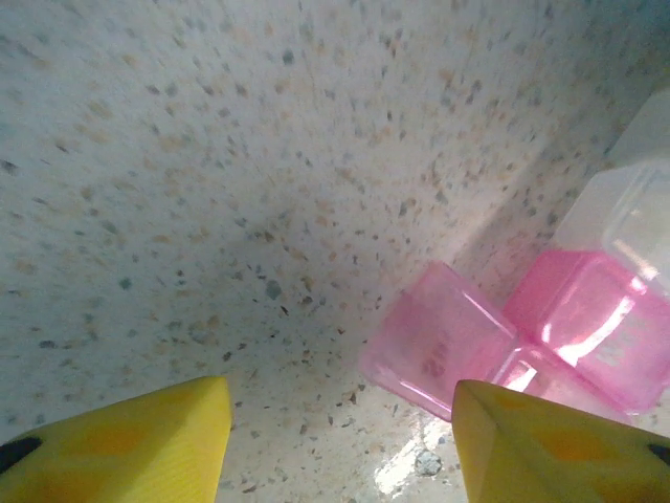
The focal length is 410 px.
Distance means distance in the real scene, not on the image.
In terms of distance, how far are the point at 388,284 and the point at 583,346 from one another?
0.052 meters

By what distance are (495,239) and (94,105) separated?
0.116 metres

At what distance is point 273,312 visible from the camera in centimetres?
11.4

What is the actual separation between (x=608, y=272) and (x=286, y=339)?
86 millimetres

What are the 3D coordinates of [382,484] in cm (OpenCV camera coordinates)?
(1.4, 7.0, 12.2)

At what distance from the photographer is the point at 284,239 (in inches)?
4.43

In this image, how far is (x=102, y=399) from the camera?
110 mm

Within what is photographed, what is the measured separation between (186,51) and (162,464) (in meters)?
0.096

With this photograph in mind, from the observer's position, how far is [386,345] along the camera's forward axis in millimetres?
119

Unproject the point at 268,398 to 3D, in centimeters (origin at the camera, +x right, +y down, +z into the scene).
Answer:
(-1.9, 4.2, 11.5)

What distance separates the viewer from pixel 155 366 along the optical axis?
0.363 ft

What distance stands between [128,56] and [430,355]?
115mm

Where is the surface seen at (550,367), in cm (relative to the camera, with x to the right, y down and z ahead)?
(5.7, 3.1, 10.8)

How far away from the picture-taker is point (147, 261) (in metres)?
0.108

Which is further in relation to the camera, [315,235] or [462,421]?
[315,235]

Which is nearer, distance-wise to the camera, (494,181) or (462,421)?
(462,421)

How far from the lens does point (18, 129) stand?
0.334 ft

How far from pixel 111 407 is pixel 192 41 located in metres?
0.089

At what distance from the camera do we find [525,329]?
0.107 metres

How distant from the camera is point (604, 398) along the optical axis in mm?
107
